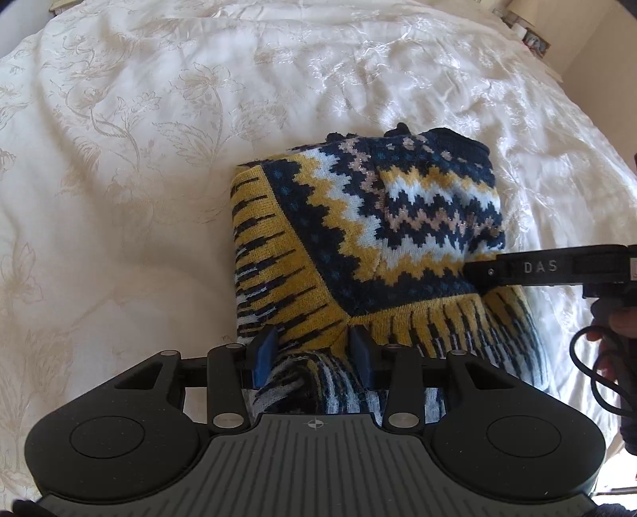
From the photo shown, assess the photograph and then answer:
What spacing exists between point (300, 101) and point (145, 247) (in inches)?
7.02

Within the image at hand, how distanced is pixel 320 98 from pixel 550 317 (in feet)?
0.996

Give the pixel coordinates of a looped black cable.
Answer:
(595, 378)

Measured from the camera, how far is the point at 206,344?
16.1 centimetres

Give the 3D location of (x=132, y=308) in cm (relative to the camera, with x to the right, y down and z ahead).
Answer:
(-10.9, 2.5, 15.2)

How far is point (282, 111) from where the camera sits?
22.6 cm

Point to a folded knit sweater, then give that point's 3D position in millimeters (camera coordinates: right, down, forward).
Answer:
(382, 247), at (40, -11, 173)

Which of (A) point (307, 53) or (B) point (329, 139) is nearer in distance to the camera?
(B) point (329, 139)

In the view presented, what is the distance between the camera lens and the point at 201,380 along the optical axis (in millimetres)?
90

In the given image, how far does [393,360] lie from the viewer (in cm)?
9.8

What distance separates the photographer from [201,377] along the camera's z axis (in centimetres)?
9.0

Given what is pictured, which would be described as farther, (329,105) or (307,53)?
(307,53)

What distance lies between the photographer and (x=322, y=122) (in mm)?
235

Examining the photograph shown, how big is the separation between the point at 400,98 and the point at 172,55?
0.272 metres

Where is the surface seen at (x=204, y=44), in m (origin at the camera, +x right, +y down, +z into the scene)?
(-0.136, -0.271, 0.268)

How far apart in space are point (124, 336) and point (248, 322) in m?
0.077

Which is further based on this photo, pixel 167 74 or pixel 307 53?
pixel 307 53

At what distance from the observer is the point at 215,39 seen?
0.912ft

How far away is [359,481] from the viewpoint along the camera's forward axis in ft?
0.145
